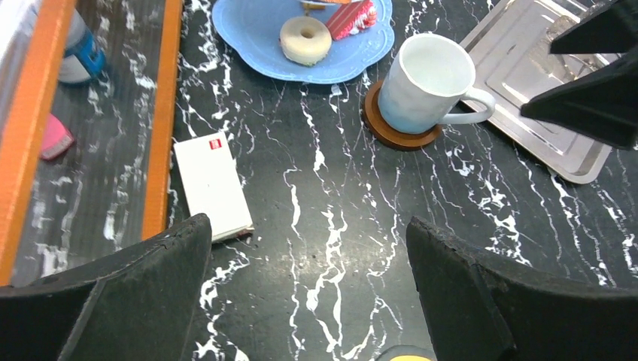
Moving the white mug away from the photo's centre by pushing: which side is the pusher on, left or right?

left

Is this statement false or true: the red-pink pastry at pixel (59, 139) is not to the left of the white mug?

false

In standard image coordinates, is the x value of the red-pink pastry less than half the image width?

yes

With image rows numbered from the top starting at zero, is the row number of the red-pink pastry smaller than that of the white mug?

no

